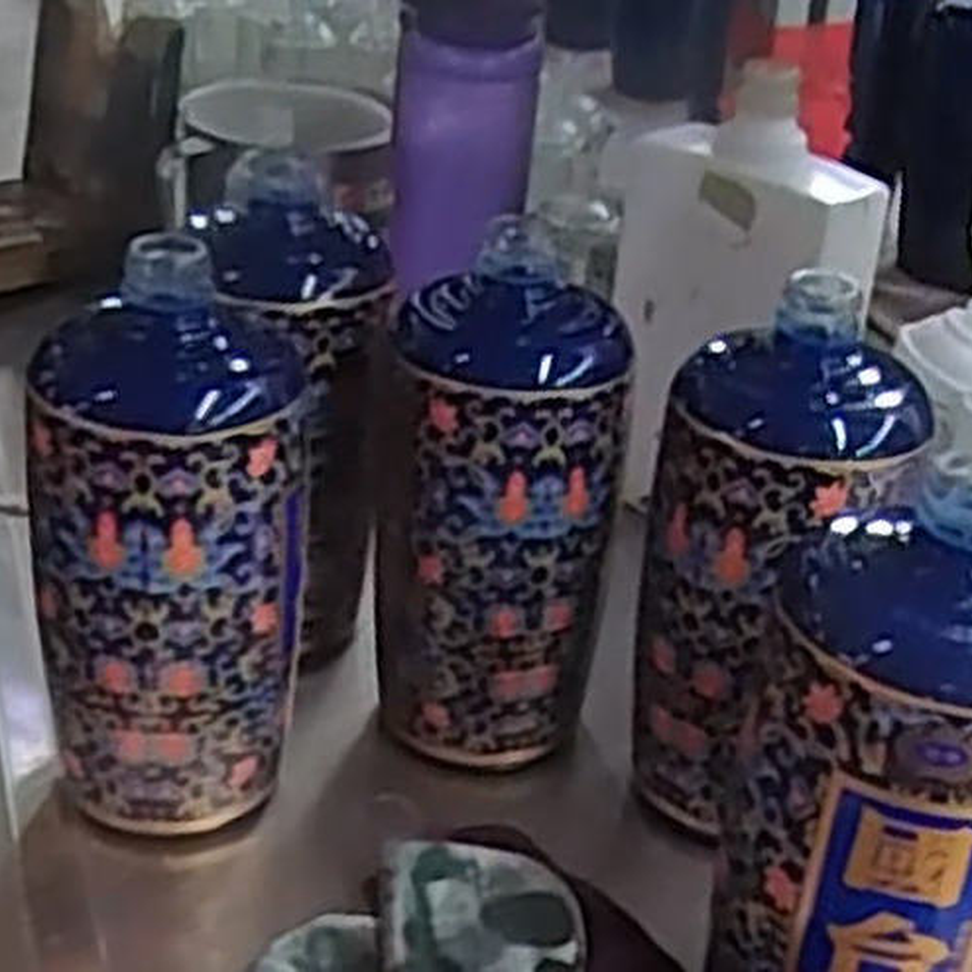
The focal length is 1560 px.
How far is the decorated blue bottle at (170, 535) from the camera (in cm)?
48.6
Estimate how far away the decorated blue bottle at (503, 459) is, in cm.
54.0
